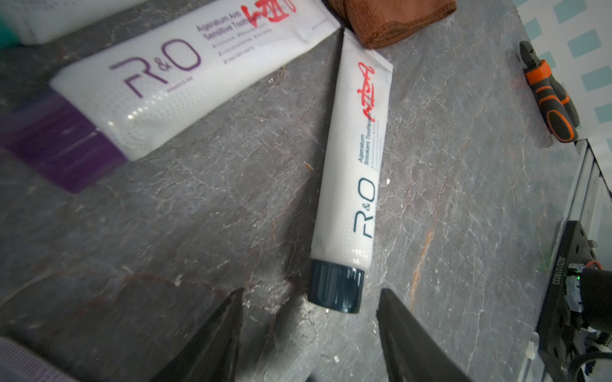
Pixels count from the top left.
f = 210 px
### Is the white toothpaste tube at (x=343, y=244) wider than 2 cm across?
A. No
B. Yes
B

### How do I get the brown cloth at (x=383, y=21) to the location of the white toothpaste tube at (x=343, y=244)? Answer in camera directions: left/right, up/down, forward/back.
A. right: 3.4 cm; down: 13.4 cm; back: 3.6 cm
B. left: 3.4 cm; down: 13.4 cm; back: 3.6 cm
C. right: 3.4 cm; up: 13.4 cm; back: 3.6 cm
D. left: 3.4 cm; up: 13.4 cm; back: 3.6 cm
B

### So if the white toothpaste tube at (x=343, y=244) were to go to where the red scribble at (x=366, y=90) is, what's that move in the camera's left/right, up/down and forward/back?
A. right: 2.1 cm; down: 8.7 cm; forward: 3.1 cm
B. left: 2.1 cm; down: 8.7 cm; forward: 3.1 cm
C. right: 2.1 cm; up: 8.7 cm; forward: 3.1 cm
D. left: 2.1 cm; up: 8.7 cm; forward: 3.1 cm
C

